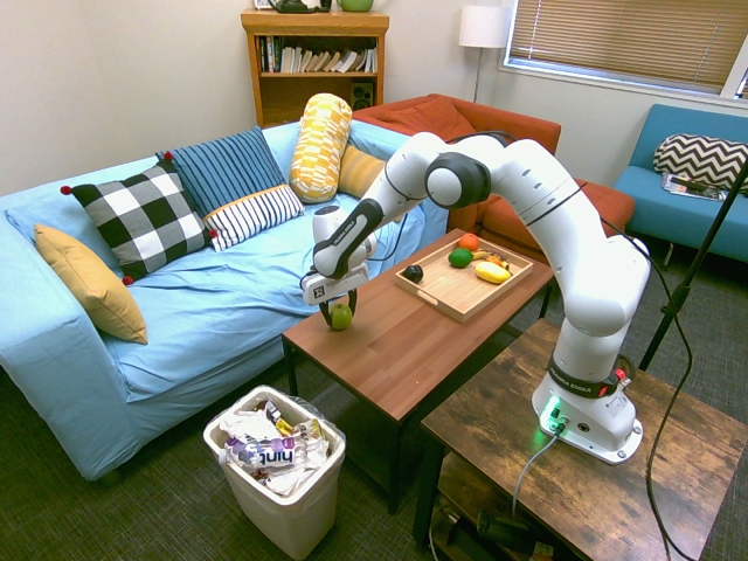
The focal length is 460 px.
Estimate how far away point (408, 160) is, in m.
0.920
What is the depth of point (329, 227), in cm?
117.1
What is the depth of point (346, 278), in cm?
129.8
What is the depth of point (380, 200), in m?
0.979
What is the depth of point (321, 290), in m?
1.263
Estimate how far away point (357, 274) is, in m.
1.313
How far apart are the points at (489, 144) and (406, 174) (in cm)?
17.0
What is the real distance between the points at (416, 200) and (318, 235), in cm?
31.7
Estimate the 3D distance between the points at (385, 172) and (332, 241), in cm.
20.1
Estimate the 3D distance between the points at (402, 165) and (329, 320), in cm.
55.8
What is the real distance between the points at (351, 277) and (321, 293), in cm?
9.7
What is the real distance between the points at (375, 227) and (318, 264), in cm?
18.5
